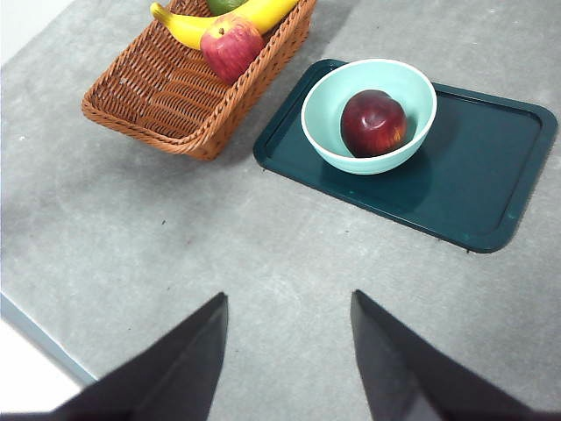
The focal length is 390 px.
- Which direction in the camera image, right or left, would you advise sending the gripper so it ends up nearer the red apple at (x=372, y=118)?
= right
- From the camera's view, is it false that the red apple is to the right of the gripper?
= no
